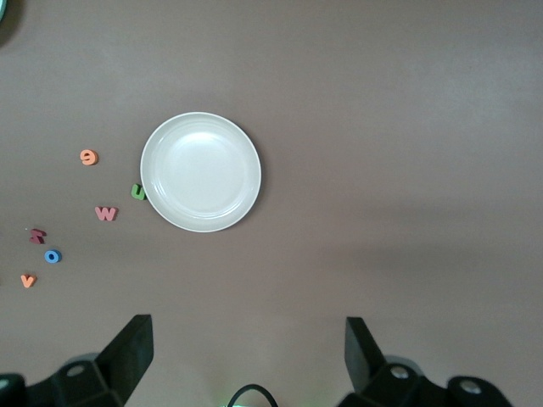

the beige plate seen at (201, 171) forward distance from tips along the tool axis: 41 cm.
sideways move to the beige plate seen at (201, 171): Left 11 cm.
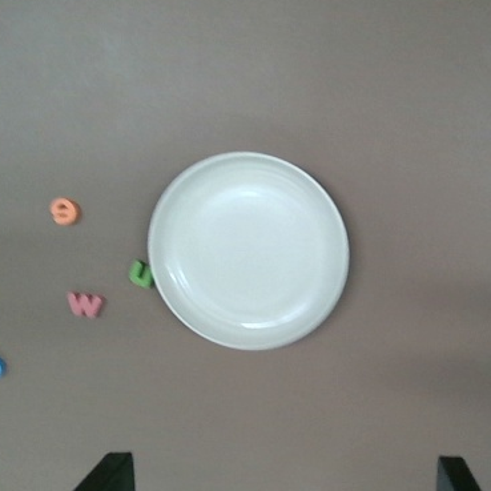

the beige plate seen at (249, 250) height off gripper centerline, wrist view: Up 5 cm.
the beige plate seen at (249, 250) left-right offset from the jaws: Left 6 cm.
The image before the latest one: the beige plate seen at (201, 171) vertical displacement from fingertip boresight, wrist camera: Up 7 cm.
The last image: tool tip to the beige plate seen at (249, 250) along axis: 38 cm.
